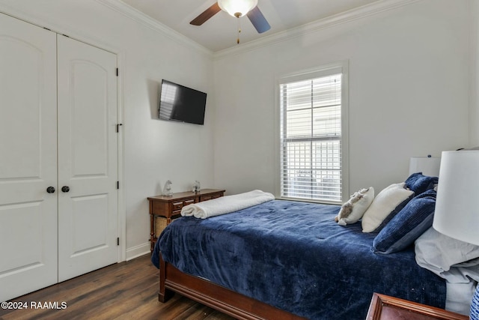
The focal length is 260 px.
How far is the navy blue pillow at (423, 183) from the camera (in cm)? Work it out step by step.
Edge pixels: (406, 188), (436, 176)
Physical span ≈ 21.9 cm
Span in the image = √((436 − 406)² + (188 − 176)²) = 32 px
Distance = focal length × physical span ÷ span in the image = 260 × 21.9 ÷ 32 = 177.9 cm
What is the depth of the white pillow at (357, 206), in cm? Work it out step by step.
Edge pixels: (370, 186), (343, 226)
Physical span ≈ 36.9 cm
Span in the image = √((370 − 343)² + (226 − 186)²) = 48 px
Distance = focal length × physical span ÷ span in the image = 260 × 36.9 ÷ 48 = 199.9 cm
